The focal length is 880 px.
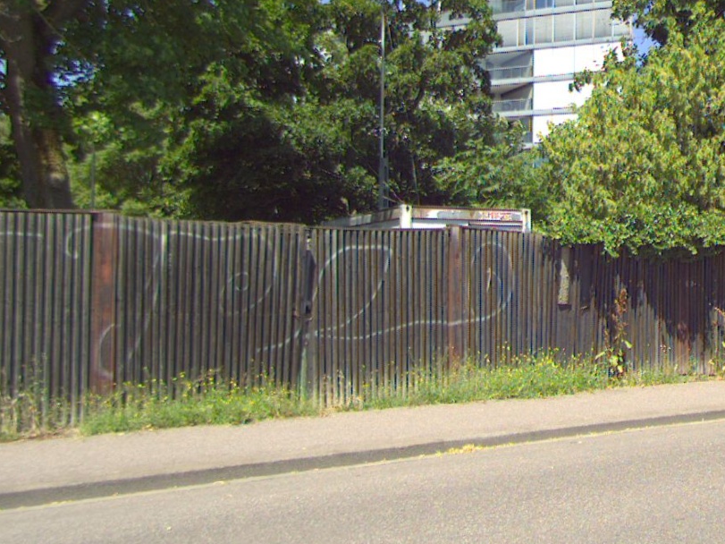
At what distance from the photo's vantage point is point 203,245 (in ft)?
32.4

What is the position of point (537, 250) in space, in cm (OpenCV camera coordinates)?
(234, -28, 1162)

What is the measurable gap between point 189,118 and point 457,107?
11.5m

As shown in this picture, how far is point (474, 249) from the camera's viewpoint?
11.3 meters

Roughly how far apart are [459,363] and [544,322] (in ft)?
4.89

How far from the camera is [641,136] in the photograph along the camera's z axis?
51.4 ft

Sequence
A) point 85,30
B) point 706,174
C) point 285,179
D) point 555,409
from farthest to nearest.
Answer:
1. point 285,179
2. point 85,30
3. point 706,174
4. point 555,409

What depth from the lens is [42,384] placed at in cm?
935

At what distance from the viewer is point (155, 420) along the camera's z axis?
30.7 ft

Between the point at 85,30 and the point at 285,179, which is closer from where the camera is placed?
the point at 85,30

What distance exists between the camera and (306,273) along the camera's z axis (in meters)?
10.3

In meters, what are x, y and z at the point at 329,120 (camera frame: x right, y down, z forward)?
(-0.89, -4.40, 27.46)

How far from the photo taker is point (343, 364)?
1050 cm

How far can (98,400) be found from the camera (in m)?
9.45

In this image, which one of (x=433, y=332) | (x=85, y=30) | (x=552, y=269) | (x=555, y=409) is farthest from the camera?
(x=85, y=30)

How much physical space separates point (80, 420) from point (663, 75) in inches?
445

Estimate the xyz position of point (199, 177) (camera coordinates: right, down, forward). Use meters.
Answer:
(-5.29, -3.09, 31.89)

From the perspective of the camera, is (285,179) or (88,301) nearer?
(88,301)

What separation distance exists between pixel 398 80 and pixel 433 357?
1965cm

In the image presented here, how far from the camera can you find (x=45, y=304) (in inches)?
369

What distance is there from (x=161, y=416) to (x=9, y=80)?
10633 millimetres

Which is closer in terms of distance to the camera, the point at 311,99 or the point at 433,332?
the point at 433,332

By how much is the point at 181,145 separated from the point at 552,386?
65.9 feet
